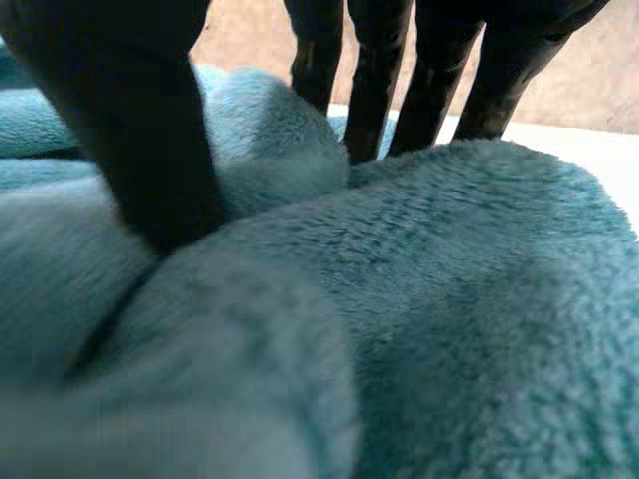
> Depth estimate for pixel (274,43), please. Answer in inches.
Around 24.0in.
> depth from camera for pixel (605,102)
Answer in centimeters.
Roughly 54.1cm from the viewpoint.
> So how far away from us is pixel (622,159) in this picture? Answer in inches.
Somewhere near 17.1in.
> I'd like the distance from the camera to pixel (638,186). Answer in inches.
Looks like 13.6in.
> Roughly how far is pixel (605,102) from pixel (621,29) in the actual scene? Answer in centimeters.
~8.9cm
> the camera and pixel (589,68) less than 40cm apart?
nope
